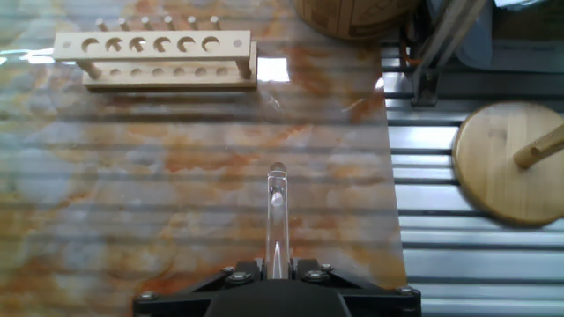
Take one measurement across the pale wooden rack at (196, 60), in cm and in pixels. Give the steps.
Physical size ≈ 24.8 cm
Edge pixels: (54, 54), (256, 52)
Apparent size = √((256 - 54)² + (54 - 52)²) = 202 px
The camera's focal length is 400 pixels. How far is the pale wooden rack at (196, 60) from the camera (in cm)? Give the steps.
Distance = focal length · physical size / apparent size = 400 · 24.8 / 202 = 49.1 cm
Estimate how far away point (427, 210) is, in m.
0.49
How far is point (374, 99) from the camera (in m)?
0.54
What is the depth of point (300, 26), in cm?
57.5
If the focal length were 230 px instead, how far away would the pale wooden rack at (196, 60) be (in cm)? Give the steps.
Distance = focal length · physical size / apparent size = 230 · 24.8 / 202 = 28.2 cm
